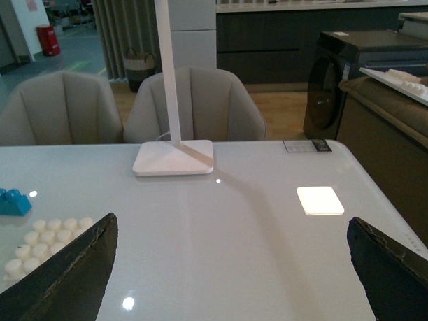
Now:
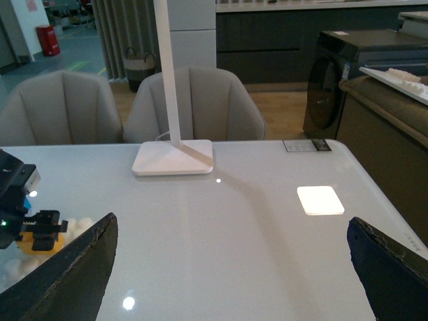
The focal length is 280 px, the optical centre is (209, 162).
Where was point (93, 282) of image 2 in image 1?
on the gripper
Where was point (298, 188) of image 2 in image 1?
[299, 188]
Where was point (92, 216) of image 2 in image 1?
[93, 216]
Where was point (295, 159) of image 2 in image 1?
[295, 160]
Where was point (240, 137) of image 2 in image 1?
[241, 137]
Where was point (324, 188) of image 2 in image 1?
[324, 188]
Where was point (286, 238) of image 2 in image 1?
[286, 239]
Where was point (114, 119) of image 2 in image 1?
[114, 120]
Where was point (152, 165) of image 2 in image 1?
[152, 165]
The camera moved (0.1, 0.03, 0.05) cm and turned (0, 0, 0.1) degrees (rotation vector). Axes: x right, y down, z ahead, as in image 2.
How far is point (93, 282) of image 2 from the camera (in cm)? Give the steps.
Same point in image 1: it moves with the camera, so can't triangulate
Depth ≈ 8.2 cm
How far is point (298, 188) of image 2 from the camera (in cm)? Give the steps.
Same point in image 1: (299, 188)
Lens distortion: small
With the camera's turn undone = (299, 188) rotated by (0, 0, -0.1) degrees = (299, 188)
Shift in x = 299 - 298 = 1 px, too small to triangulate
Depth ≈ 70.0 cm
